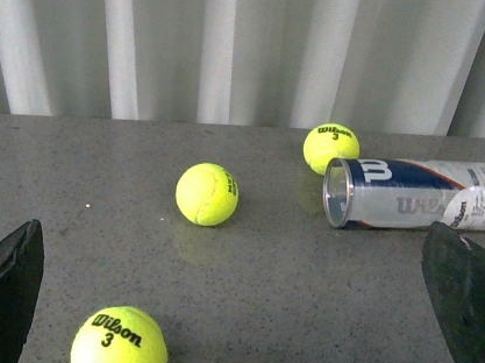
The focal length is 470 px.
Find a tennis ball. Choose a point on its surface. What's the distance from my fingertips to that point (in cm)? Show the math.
Where the fingertips would meet: at (227, 240), depth: about 10.2 cm
Tennis ball: at (119, 350), depth: about 30.7 cm
Ahead = object depth - fingertip depth = 30.7 - 10.2 = 20.5 cm
Right of the fingertips: about -5.4 cm
Down from the fingertips: about 11.7 cm
Distance = sqrt(ahead^2 + right^2 + down^2) = sqrt(20.5^2 + (-5.4)^2 + 11.7^2) = 24.2 cm
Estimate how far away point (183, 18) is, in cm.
64.2
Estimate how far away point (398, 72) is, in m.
0.69
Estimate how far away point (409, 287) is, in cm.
44.9
